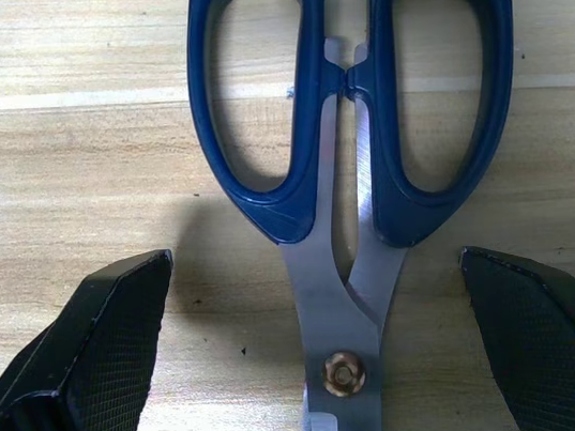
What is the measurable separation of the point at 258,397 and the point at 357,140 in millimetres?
70

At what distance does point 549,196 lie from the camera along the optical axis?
110 millimetres

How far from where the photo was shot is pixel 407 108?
11.5 cm

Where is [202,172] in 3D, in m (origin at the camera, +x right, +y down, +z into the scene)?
(-0.024, -0.012, 0.117)

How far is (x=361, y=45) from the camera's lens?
11.8 centimetres

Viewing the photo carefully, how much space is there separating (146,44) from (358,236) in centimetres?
8.4

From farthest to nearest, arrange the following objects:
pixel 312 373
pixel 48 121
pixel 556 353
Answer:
pixel 48 121
pixel 312 373
pixel 556 353

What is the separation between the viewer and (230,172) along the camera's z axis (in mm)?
109

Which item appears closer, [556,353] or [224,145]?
[556,353]

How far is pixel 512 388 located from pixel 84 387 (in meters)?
0.077

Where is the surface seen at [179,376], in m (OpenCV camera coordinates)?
(-0.028, 0.042, 0.107)

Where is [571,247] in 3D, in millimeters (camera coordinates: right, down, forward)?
(72, 8, 108)

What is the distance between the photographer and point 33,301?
0.113 meters

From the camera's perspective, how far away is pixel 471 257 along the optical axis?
0.307ft

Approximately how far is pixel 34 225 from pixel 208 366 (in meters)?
0.063

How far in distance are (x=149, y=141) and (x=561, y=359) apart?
10.8 cm

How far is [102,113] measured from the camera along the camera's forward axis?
12.1 cm

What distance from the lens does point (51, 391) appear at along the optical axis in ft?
0.180

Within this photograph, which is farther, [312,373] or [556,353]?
[312,373]

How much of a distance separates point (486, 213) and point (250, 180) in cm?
6.2

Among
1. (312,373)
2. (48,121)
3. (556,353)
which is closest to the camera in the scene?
(556,353)

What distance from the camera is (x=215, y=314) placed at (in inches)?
4.27

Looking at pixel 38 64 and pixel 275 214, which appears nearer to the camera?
pixel 275 214
